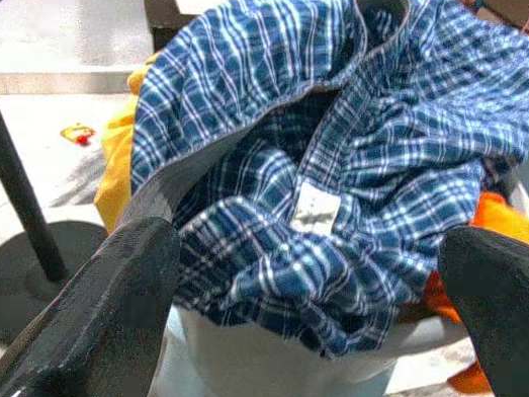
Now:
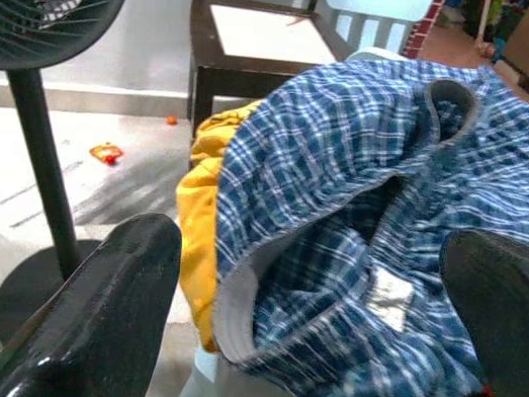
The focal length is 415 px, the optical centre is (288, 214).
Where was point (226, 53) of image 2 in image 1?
[181, 12]
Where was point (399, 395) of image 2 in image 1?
[284, 289]
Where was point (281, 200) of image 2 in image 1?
[201, 125]
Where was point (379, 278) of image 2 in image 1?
[303, 192]
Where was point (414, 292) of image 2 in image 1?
[342, 206]
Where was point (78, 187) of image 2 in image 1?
[51, 171]
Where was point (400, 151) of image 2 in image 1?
[328, 66]
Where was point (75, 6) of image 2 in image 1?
out of view
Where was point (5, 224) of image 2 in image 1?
out of view
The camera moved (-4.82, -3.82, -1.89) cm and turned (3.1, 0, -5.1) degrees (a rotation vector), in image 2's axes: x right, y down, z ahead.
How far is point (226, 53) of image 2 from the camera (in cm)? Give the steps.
Match in image 1: (181, 12)
Lens distortion: small
With the camera's turn undone = (181, 12) rotated by (-3.1, 0, 5.1) degrees = (201, 31)
Shift in x = 201 - 226 = -25 px
Pixels from centre = 201 - 288 = -87 px
Depth = (focal length * move right - pixels from centre * move ahead) / shift = (415 * (-4.82) - (-87) * (-1.89)) / (-25) = (-2000.3 - 164.43) / (-25) = -2164.73 / (-25) = 86.6 cm
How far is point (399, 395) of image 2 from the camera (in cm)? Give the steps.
Match in image 1: (284, 289)
Lens distortion: small
With the camera's turn undone = (284, 289) rotated by (-3.1, 0, 5.1) degrees = (276, 312)
Shift in x = 276 - 399 = -123 px
Pixels from centre = 276 - 288 = -12 px
Depth = (focal length * move right - pixels from centre * move ahead) / shift = (415 * (-4.82) - (-12) * (-1.89)) / (-123) = (-2000.3 - 22.68) / (-123) = -2022.98 / (-123) = 16.4 cm
